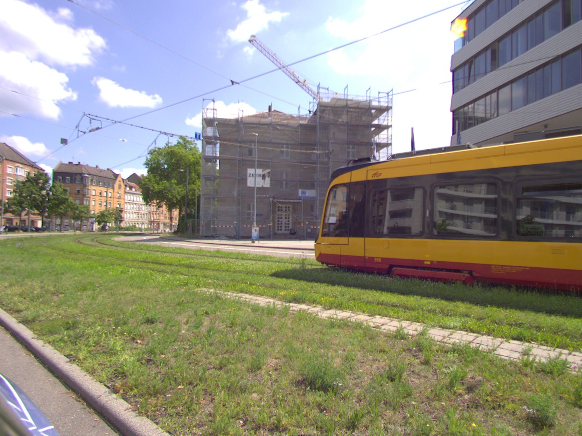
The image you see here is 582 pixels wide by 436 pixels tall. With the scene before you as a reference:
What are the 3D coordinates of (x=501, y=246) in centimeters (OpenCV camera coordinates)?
(457, 60, 771)

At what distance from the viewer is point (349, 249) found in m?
10.6

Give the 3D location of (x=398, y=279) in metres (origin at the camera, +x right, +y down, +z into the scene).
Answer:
(2.74, 1.53, 9.15)

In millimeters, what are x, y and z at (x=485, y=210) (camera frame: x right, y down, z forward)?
(5589, -207, 10220)

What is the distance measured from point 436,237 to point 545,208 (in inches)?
90.9

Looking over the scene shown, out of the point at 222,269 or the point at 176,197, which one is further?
the point at 176,197

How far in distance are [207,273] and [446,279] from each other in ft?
22.0

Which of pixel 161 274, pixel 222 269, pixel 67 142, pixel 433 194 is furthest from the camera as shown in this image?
pixel 67 142

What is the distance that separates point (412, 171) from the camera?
924 cm

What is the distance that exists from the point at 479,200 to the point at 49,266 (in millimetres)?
14012

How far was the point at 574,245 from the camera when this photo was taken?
22.4 feet

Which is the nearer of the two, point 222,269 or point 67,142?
point 222,269

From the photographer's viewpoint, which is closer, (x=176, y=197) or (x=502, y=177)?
(x=502, y=177)

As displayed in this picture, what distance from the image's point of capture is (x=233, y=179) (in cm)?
3876

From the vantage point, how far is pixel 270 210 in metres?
39.0

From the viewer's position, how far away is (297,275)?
10.1m

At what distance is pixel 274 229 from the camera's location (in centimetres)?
4063

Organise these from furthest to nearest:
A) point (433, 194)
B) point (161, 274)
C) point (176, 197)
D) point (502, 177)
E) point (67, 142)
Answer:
point (176, 197), point (67, 142), point (433, 194), point (161, 274), point (502, 177)

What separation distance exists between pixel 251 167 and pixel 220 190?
4287 millimetres

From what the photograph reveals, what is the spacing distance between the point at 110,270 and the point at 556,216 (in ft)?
38.3

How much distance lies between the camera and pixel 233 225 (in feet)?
126

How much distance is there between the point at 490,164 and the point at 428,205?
3.31 meters

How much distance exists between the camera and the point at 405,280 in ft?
30.0
